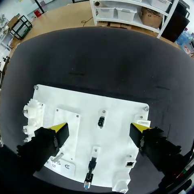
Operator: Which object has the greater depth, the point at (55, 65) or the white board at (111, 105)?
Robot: The point at (55, 65), by depth.
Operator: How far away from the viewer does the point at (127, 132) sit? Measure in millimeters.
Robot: The depth is 155 millimeters.
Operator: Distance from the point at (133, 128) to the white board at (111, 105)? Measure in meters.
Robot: My estimate is 0.073 meters.
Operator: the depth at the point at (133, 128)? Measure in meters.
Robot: Approximately 0.101 meters.
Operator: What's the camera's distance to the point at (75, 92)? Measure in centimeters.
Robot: Roughly 17.9 centimeters from the viewpoint.
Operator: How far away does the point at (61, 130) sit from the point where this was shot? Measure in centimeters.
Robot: The point at (61, 130) sits about 9.3 centimeters away.
